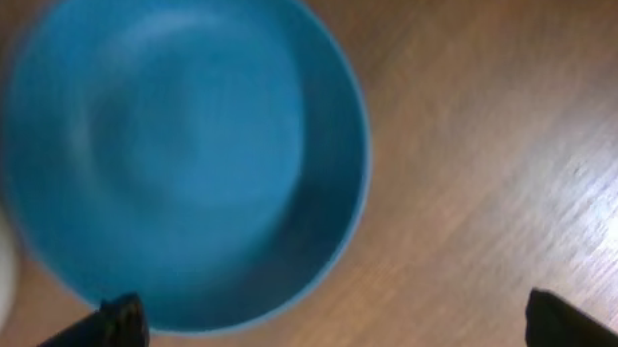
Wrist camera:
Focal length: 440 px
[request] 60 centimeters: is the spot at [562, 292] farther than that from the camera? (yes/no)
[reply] no
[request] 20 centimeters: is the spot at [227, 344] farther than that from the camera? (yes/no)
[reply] yes
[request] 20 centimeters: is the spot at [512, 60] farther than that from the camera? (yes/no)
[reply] yes
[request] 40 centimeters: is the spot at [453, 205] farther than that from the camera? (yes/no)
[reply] no
